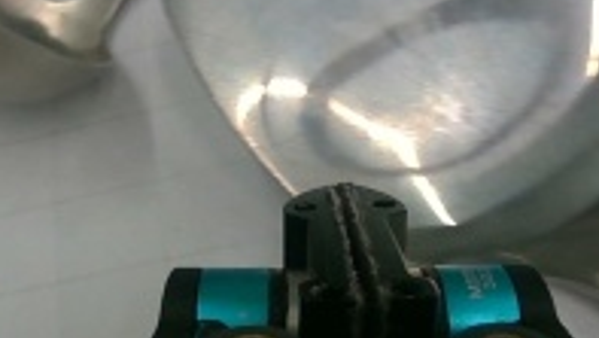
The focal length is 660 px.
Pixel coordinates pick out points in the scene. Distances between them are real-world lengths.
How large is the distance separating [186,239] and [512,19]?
0.088 meters

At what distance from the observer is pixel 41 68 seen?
0.421 feet

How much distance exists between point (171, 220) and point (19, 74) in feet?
0.139

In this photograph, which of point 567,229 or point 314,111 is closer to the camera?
point 567,229

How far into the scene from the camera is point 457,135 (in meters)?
0.141

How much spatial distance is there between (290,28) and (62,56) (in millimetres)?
57

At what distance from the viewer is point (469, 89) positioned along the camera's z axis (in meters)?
0.148

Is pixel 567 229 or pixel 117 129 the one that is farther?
pixel 117 129

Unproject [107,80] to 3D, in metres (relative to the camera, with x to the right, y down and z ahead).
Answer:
(-0.048, -0.022, 0.163)

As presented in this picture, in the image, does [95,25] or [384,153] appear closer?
[384,153]

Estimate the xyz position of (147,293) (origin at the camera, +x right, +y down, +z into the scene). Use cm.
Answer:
(-3.2, 2.6, 13.5)

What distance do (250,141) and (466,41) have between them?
0.054 m

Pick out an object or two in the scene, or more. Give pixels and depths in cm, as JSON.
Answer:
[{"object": "large steel serving spoon", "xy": [448, 38], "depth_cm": 15.5}]

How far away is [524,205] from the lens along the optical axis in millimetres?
123

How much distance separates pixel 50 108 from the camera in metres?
0.161

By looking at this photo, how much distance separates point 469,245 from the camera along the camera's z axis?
0.389ft

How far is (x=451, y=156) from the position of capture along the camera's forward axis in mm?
134

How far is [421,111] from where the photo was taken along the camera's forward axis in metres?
0.148
